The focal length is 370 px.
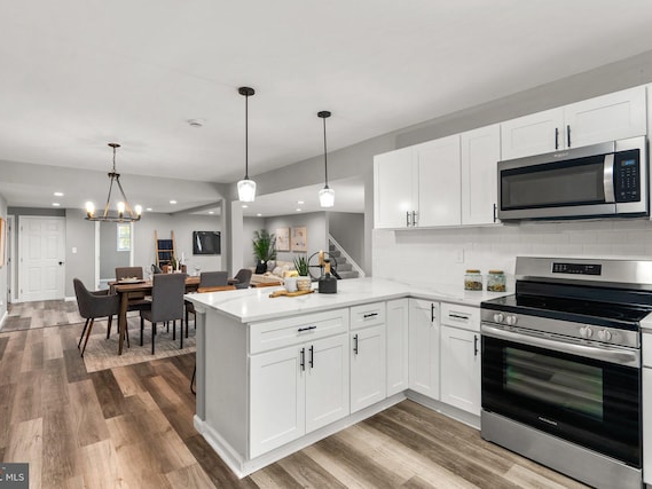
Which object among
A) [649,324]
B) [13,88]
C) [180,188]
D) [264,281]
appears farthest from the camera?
[264,281]

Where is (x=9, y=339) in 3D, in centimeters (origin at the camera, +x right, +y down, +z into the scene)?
(-425, 128, 479)

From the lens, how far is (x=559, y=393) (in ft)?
6.75

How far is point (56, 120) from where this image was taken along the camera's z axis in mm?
3279

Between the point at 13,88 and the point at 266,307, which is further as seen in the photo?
the point at 13,88

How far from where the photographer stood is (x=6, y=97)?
2.77m

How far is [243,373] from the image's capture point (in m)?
2.02

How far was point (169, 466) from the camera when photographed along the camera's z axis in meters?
2.09

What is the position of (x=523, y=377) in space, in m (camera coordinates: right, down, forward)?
(1.17, 0.79, 2.21)

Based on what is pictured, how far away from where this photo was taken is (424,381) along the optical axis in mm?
2779

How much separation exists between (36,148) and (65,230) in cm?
528

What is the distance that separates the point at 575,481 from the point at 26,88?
14.2 feet

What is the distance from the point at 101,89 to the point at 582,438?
3767 millimetres

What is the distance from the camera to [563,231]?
2593 millimetres

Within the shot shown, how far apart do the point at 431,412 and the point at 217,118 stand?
3.06 metres

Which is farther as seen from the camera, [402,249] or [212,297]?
[402,249]

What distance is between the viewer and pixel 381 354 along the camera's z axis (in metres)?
2.70

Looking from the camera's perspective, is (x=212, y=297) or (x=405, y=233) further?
(x=405, y=233)

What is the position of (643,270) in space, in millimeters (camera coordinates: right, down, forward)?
(1876, 156, 2215)

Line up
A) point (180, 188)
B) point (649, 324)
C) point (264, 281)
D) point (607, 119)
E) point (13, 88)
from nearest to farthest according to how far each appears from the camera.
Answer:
point (649, 324), point (607, 119), point (13, 88), point (180, 188), point (264, 281)

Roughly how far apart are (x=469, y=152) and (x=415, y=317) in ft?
4.34

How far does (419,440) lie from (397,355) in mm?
601

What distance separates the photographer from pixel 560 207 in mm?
2310
